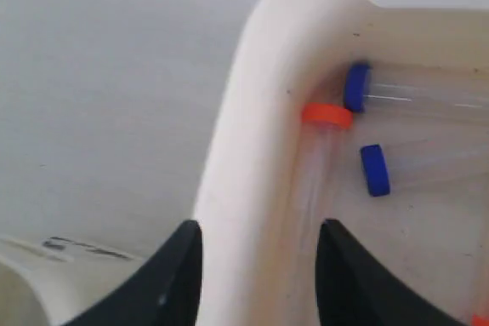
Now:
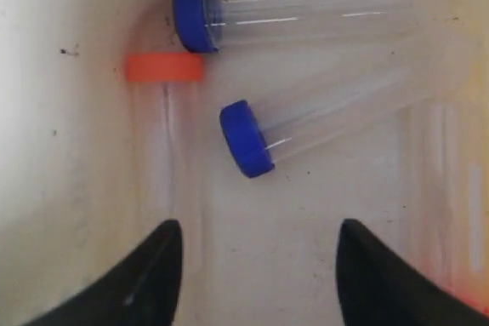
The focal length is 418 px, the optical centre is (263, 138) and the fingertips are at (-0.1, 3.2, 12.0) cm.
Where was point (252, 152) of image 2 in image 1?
[379, 178]
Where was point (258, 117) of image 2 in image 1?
[386, 157]
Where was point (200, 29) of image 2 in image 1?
[360, 96]
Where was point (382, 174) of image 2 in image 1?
[467, 218]
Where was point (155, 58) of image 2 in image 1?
[326, 107]
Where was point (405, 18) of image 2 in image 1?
out of view
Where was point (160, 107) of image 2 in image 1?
[318, 139]
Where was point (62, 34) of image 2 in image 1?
[289, 81]
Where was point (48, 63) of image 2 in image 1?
[271, 96]
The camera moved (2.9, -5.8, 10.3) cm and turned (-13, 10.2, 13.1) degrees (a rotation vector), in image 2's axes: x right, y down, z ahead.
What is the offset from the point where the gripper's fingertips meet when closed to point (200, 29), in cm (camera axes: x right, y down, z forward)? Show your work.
Same point in image 1: (360, 96)
Lens distortion: small
With the camera's turn undone = (360, 96) rotated by (13, -10.2, -13.1) degrees = (264, -14)
Disparity in x = 264 - 200 = 64 px
Pixels from centre = 264 - 263 = 1 px
Depth = (focal length · move right - pixels from centre · move ahead) / disparity = (418 · 2.9 - 1 · 10.3) / 64 = (1212.2 - 10.3) / 64 = 1201.9 / 64 = 18.8 cm
Right of the camera = (x - centre x) · depth / focal length = (200 - 263) · 18.8 / 418 = -2.8 cm
Down from the camera = (y - centre y) · depth / focal length = (29 - 138) · 18.8 / 418 = -4.9 cm
Offset = (right, down, depth) - fingertips = (-2.8, -4.9, 18.8) - (-0.1, 3.2, 12.0) = (-2.7, -8.1, 6.8) cm
Between the fingers? no
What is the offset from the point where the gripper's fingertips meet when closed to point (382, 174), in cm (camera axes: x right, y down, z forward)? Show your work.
Same point in image 1: (467, 218)
Lens distortion: small
With the camera's turn undone = (467, 218) rotated by (13, -10.2, -13.1) degrees = (382, 84)
Disparity in y = 84 - 174 = -90 px
Pixels from centre = 84 - 138 = -54 px
Depth = (focal length · move down - pixels from centre · move ahead) / disparity = (418 · (-5.8) - (-54) · 10.3) / (-90) = (-2424.4 - (-556.2)) / (-90) = -1868.2 / (-90) = 20.8 cm
Right of the camera = (x - centre x) · depth / focal length = (382 - 263) · 20.8 / 418 = 5.9 cm
Down from the camera = (y - centre y) · depth / focal length = (174 - 138) · 20.8 / 418 = 1.8 cm
Offset = (right, down, depth) - fingertips = (5.9, 1.8, 20.8) - (-0.1, 3.2, 12.0) = (6.0, -1.4, 8.8) cm
Between the fingers? no
